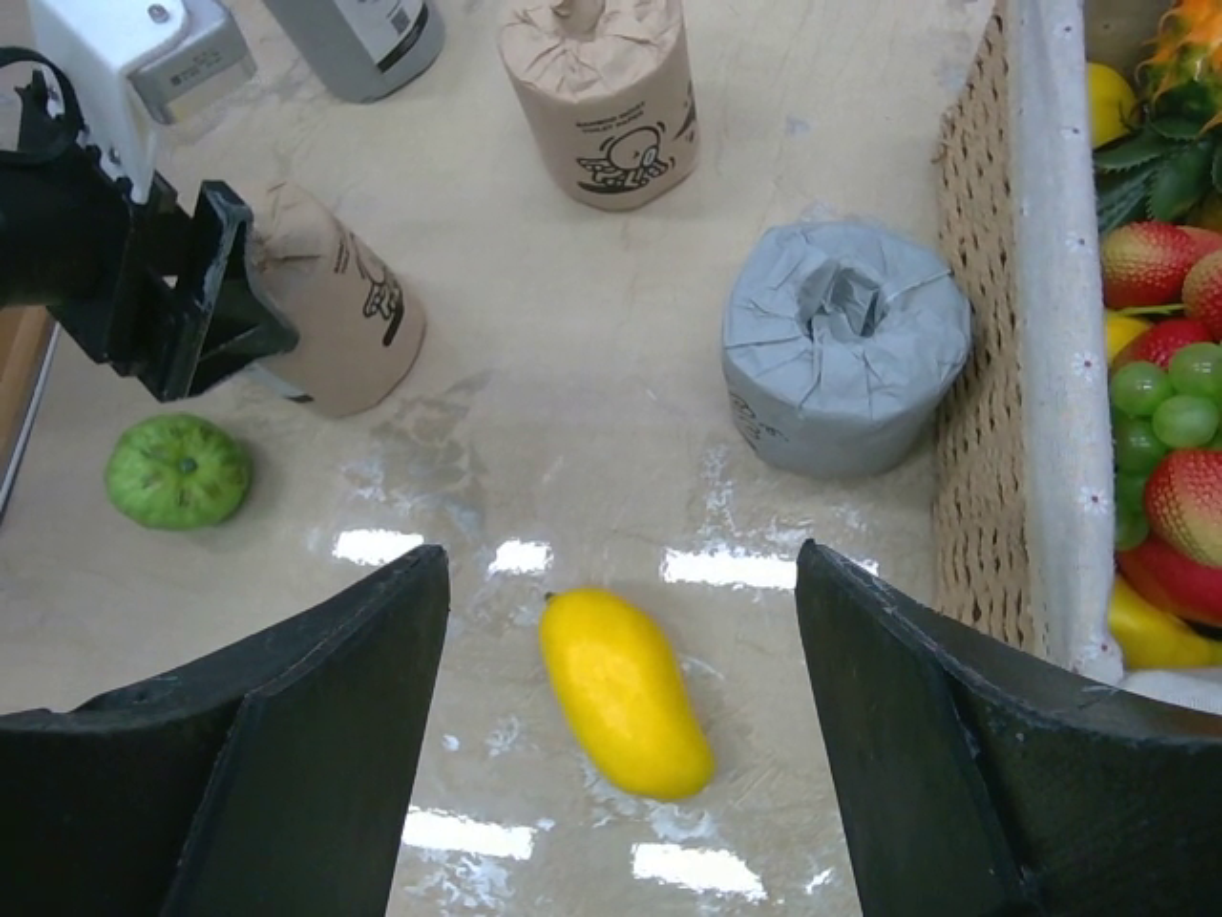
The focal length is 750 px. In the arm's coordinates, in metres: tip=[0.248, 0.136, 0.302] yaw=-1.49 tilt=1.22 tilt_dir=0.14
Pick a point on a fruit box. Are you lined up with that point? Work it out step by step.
Fruit box: at (1024, 516)
Where the gripper would land if it went straight down: (716, 673)
Gap right in the image ~ 0.127 m
Gap up in the image ~ 0.044 m
Image right, in the arm's axes = (cos(yaw), sin(yaw)) = (cos(-1.49), sin(-1.49)) = (0.081, -0.997)
Image up, in the arm's axes = (-sin(yaw), cos(yaw)) = (0.997, 0.081)
Move = gap right * image right + gap up * image up = 0.127 * (0.081, -0.997) + 0.044 * (0.997, 0.081) = (0.054, -0.123) m
Target = tip + move = (0.248, 0.136) + (0.054, -0.123) = (0.302, 0.013) m
Distance to move = sqrt(0.054**2 + (-0.123)**2) = 0.134 m
Lined up (within 0.02 m)? 0.134 >= 0.02, so no
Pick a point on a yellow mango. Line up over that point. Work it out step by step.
Yellow mango: at (608, 658)
Where the gripper would land if it went straight down: (716, 673)
Gap right in the image ~ -0.050 m
Gap up in the image ~ 0.004 m
Image right, in the arm's axes = (cos(yaw), sin(yaw)) = (cos(-1.49), sin(-1.49)) = (0.081, -0.997)
Image up, in the arm's axes = (-sin(yaw), cos(yaw)) = (0.997, 0.081)
Move = gap right * image right + gap up * image up = -0.050 * (0.081, -0.997) + 0.004 * (0.997, 0.081) = (0.000, 0.050) m
Target = tip + move = (0.248, 0.136) + (0.000, 0.050) = (0.248, 0.186) m
Distance to move = sqrt(0.000**2 + 0.050**2) = 0.050 m
Lined up to begin with (within 0.02 m)? 0.050 >= 0.02, so no
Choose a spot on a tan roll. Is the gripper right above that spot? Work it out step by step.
Tan roll: at (600, 71)
Where the gripper would land if it went straight down: (716, 673)
Gap right in the image ~ -0.041 m
Gap up in the image ~ 0.304 m
Image right, in the arm's axes = (cos(yaw), sin(yaw)) = (cos(-1.49), sin(-1.49)) = (0.081, -0.997)
Image up, in the arm's axes = (-sin(yaw), cos(yaw)) = (0.997, 0.081)
Move = gap right * image right + gap up * image up = -0.041 * (0.081, -0.997) + 0.304 * (0.997, 0.081) = (0.300, 0.066) m
Target = tip + move = (0.248, 0.136) + (0.300, 0.066) = (0.548, 0.202) m
Distance to move = sqrt(0.300**2 + 0.066**2) = 0.307 m
Lined up (within 0.02 m)? 0.307 >= 0.02, so no
